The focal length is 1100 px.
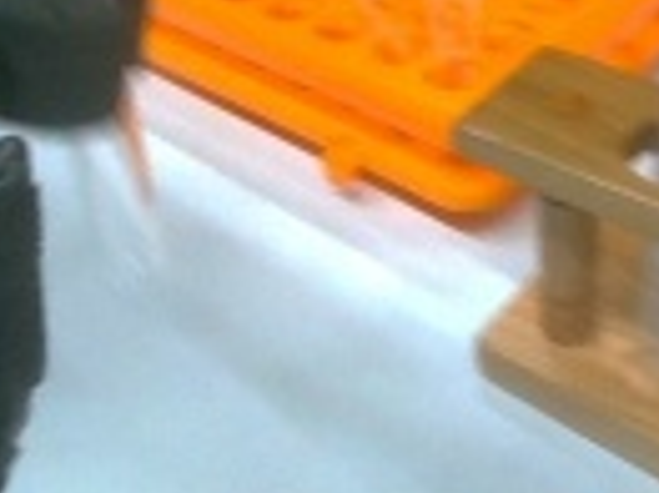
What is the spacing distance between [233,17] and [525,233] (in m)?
0.115

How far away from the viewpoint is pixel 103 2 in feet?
0.564

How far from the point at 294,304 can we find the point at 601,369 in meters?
0.094

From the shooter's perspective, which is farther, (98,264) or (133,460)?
(98,264)

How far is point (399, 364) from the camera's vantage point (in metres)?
0.296

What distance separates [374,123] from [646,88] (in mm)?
118

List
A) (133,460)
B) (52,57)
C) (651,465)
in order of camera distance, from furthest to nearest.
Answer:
(133,460) → (651,465) → (52,57)

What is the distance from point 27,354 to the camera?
0.311ft

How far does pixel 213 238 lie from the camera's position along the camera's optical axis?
0.345 metres

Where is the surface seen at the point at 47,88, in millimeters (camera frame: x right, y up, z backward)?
(-44, 25, -174)

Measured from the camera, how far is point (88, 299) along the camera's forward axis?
0.336 m

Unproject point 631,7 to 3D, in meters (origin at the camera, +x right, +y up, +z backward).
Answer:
(0.091, 0.072, -0.320)

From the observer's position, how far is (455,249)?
0.323m

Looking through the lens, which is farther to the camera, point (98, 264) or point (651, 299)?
point (98, 264)

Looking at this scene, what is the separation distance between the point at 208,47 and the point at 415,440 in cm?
16.8

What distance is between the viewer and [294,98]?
0.352 meters

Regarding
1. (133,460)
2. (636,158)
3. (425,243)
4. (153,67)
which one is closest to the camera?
(636,158)

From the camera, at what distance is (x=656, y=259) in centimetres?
22.8

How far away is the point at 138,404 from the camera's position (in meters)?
0.304

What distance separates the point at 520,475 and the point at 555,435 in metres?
0.014

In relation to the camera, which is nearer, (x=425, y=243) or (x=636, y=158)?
(x=636, y=158)

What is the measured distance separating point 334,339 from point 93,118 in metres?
0.142

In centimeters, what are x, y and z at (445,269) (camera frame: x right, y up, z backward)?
(3.4, -0.6, -31.8)
